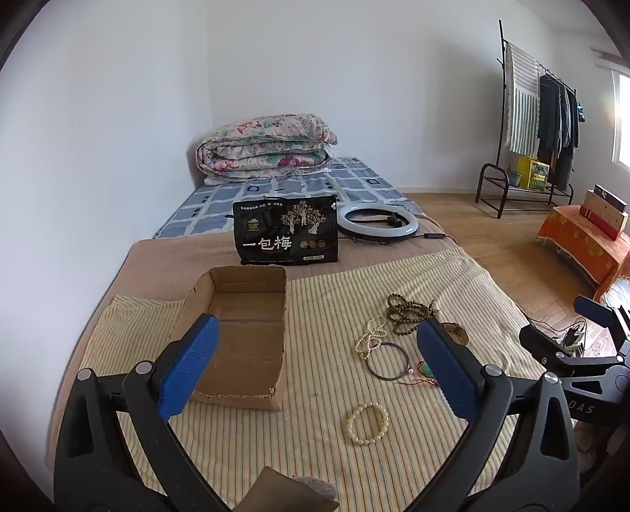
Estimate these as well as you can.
Of pixel (495, 401) and pixel (394, 293), which is a longer way from the camera?
Answer: The more distant is pixel (394, 293).
What depth does the camera see pixel (137, 334) at? Give it in centimeters. A rough figure will do.
Answer: That's 37 centimetres.
Need to know how much deeper pixel (400, 252) is than pixel (247, 422). Give it in centimeters. A rough figure will do.
Answer: Roughly 33 centimetres farther from the camera.
Let me know the depth of pixel (148, 325). Give it in centimeters. A rough figure will do.
Answer: I'd estimate 39 centimetres.
Distance of pixel (117, 295) from the lens? Give it in centimeters. A rough figure will do.
Answer: The depth is 46 centimetres.
